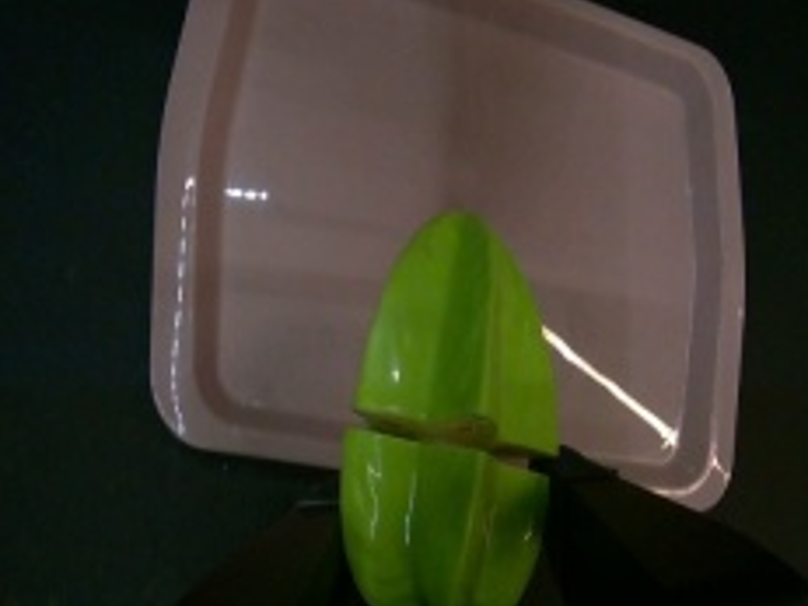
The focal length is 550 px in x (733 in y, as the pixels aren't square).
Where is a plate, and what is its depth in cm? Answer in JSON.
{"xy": [306, 148], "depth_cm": 18.2}
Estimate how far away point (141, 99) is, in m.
0.171
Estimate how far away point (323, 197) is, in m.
0.183
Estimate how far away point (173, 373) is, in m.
0.163
